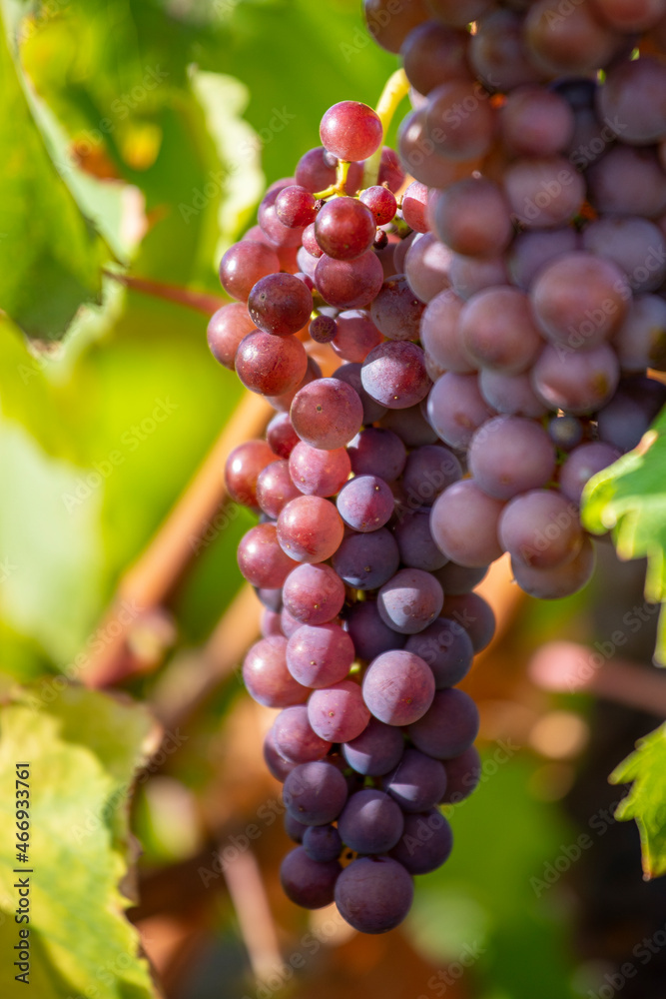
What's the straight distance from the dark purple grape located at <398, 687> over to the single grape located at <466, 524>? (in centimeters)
roughly 4.2 cm
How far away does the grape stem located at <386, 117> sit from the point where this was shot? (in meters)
roughly 0.250 m
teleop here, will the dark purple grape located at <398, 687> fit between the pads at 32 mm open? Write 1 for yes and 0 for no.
1
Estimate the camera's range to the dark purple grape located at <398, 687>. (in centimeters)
roughly 23.7 cm
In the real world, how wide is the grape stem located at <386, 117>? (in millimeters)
roughly 4 mm
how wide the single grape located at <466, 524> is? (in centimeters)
roughly 1.5 cm
